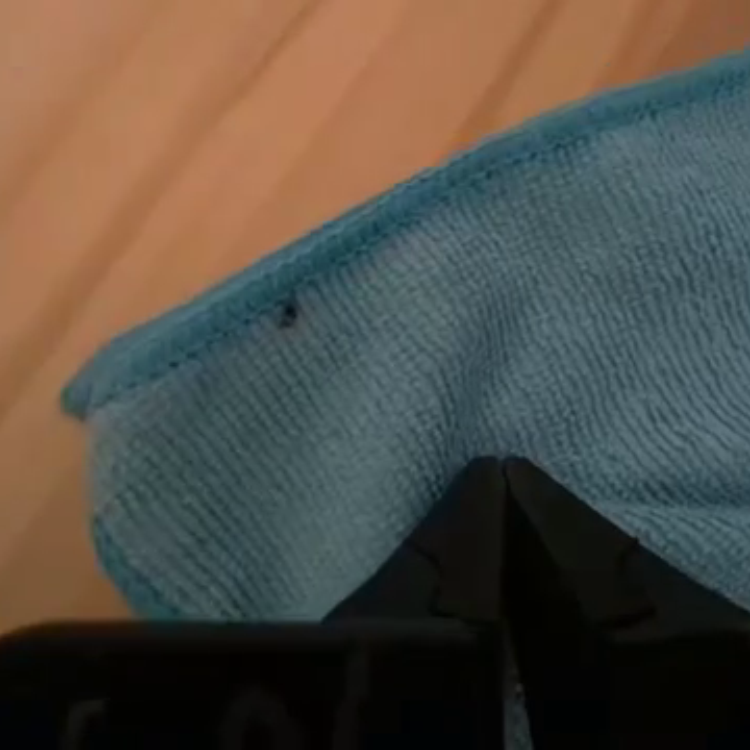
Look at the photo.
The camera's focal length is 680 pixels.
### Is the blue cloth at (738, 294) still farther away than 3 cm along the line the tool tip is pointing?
no

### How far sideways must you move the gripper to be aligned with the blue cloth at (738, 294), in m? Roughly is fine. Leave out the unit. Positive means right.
+0.04

